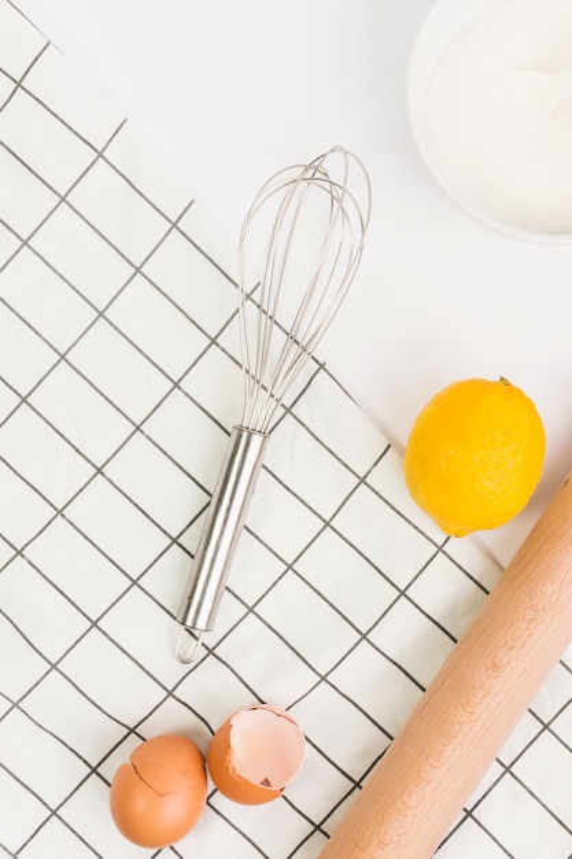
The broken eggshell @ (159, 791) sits 0.621 metres from the camera.
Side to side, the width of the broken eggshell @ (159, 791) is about 0.043 metres.
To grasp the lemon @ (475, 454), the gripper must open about 0.060 metres.
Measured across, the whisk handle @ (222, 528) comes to 0.017 metres.
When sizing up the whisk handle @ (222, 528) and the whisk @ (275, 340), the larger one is the whisk.
